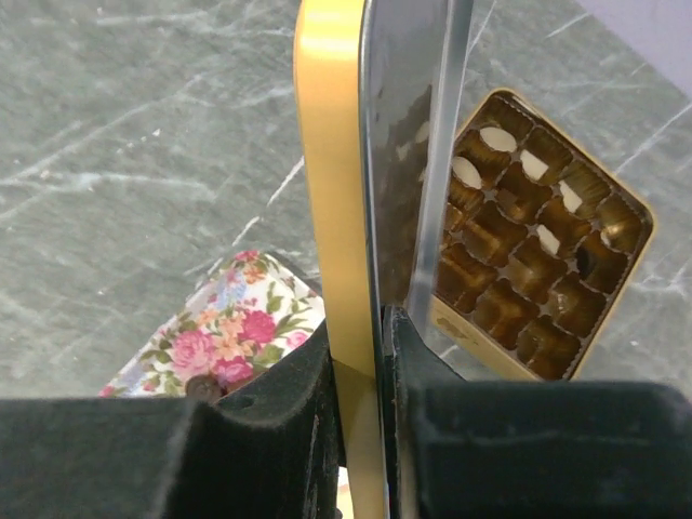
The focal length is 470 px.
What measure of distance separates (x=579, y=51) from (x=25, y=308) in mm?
533

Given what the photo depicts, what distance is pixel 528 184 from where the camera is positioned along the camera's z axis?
36.5 centimetres

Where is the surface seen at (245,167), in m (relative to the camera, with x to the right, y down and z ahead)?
(-0.079, -0.074, 0.384)

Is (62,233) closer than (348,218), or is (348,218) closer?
(348,218)

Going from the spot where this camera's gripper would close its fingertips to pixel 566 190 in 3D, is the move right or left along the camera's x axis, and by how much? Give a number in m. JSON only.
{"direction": "right", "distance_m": 0.178}

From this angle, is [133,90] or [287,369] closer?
[287,369]

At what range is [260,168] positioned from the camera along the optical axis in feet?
1.264

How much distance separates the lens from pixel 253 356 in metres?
0.356

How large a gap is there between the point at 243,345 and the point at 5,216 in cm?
18.9

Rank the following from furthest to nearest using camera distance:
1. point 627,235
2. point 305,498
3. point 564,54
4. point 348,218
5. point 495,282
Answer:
point 564,54 → point 627,235 → point 495,282 → point 348,218 → point 305,498

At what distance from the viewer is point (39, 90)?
1.220ft

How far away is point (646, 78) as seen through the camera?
46.3cm

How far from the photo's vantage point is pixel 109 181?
1.205 ft

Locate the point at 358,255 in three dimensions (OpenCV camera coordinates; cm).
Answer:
(0.3, -0.1, 9.1)

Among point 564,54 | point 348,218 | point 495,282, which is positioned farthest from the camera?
point 564,54

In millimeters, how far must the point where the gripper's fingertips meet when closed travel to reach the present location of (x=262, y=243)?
240

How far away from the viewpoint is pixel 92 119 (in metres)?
0.373

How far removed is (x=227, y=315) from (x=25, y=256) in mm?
144

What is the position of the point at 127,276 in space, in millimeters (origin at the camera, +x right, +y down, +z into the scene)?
(-158, 12, 357)

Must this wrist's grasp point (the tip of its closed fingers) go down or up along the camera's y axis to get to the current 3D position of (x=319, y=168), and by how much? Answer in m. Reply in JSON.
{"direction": "up", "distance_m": 0.034}

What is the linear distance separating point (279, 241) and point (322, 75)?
307 millimetres

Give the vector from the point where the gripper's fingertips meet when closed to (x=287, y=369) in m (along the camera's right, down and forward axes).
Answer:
(-0.021, 0.004, -0.053)

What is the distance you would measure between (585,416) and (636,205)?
41.2 centimetres

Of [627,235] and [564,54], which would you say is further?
[564,54]

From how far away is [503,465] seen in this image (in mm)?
31

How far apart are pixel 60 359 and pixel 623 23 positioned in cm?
58.7

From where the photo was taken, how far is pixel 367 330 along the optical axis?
0.101 meters
